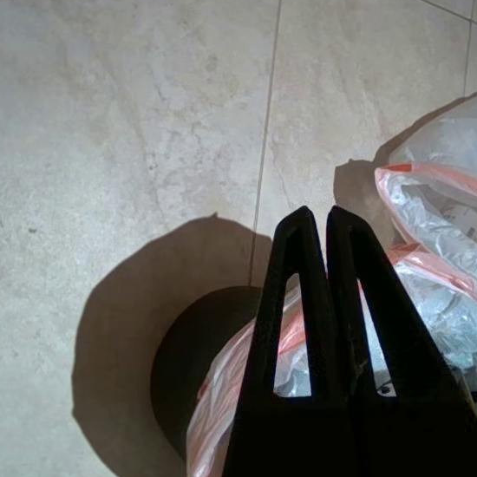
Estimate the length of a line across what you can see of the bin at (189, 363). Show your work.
Physical size ≈ 15.8 cm
Edge pixels: (159, 426), (228, 286)
Apparent size = √((228 − 159)² + (426 − 286)²) = 156 px
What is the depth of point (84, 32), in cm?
53.4
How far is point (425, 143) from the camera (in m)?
0.693
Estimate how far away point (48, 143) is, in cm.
52.3
